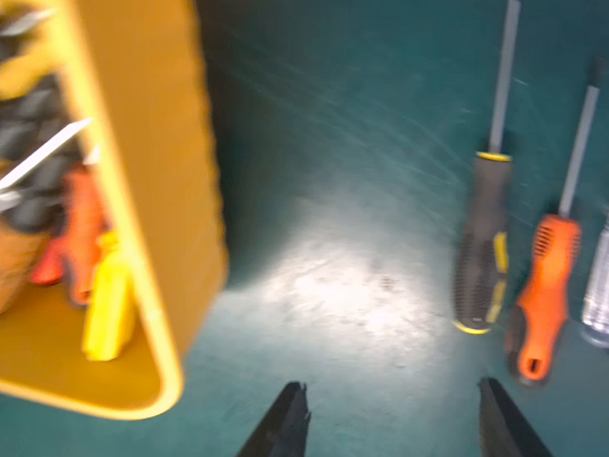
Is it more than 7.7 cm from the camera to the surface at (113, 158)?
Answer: Yes.
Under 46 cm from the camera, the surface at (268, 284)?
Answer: Yes.
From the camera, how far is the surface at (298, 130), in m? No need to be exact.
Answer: 0.20 m.
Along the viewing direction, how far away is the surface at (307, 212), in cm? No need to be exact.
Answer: 21 cm.
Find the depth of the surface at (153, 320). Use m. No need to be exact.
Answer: 0.15 m.
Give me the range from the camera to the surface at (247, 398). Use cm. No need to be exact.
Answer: 26 cm.
